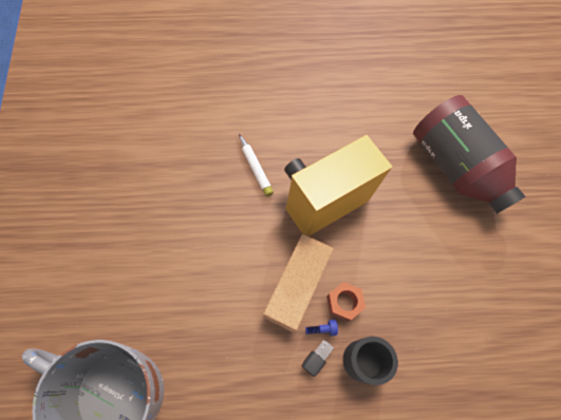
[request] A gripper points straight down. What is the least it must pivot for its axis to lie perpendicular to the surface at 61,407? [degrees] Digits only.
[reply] 85
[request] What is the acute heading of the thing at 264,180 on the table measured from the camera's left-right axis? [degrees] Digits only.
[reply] 64
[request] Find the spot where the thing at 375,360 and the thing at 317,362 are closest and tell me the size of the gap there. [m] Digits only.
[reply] 0.012
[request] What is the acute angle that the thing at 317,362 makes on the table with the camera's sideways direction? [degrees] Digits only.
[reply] 51
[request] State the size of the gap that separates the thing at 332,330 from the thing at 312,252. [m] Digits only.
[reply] 0.007
